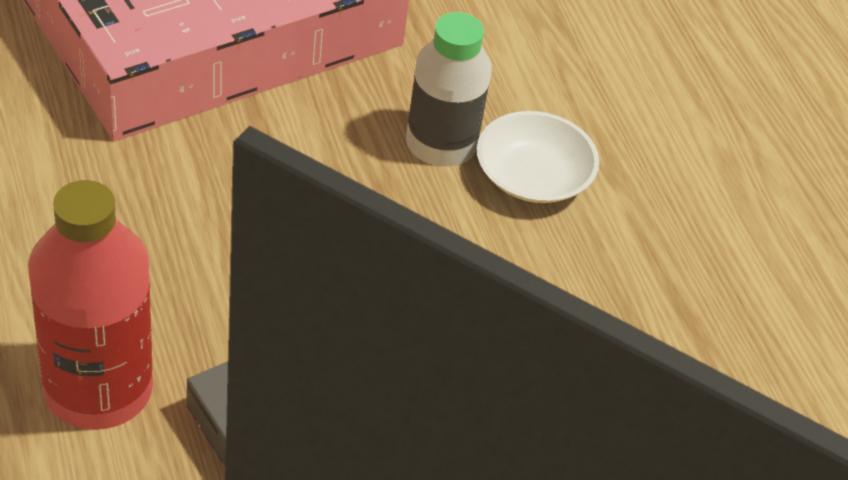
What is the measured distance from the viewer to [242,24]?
1057mm

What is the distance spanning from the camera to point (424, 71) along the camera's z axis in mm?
1023

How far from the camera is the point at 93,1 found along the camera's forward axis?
1057mm

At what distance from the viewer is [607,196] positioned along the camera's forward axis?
106.7cm

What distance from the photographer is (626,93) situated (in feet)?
3.718

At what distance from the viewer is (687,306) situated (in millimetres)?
1013

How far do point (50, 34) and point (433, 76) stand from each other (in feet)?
0.880

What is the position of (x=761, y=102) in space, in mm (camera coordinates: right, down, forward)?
(233, -95, 1141)

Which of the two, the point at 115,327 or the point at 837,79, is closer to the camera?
the point at 115,327

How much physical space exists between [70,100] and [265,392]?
1.922 feet

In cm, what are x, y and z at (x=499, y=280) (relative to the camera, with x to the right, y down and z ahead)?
(2.0, 1.1, 43.5)

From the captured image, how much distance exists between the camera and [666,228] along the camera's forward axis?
1.054m

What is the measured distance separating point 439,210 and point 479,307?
0.600 m

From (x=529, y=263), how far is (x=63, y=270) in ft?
1.034

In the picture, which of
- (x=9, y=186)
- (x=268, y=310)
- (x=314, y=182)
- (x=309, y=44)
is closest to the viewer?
(x=314, y=182)

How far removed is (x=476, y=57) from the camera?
101.8 centimetres

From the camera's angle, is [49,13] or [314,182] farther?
[49,13]

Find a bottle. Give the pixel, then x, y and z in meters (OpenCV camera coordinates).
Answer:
[92,311], at (-0.167, 0.036, 0.833)
